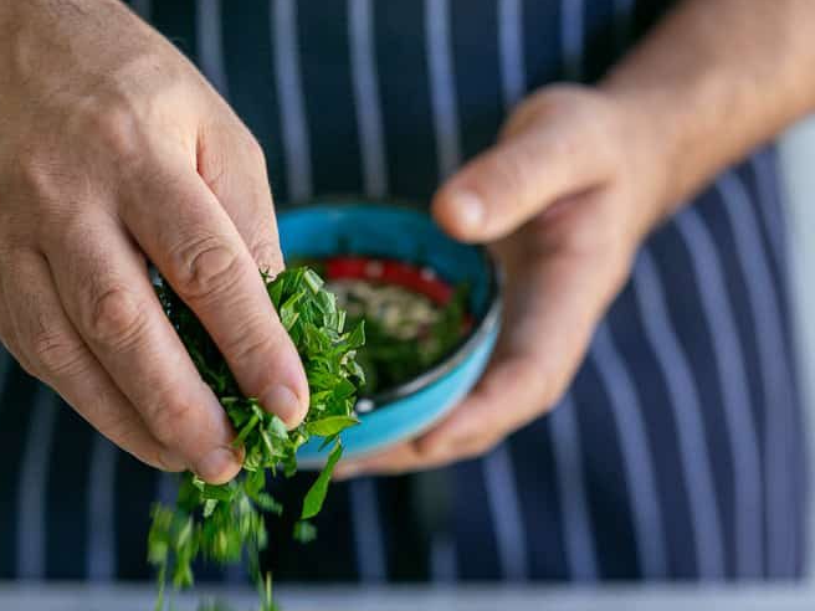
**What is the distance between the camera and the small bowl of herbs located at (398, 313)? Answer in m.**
0.854 metres

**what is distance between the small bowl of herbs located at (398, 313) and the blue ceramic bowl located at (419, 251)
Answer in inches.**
1.2 inches

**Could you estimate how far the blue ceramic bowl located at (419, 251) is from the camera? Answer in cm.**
87.3 centimetres

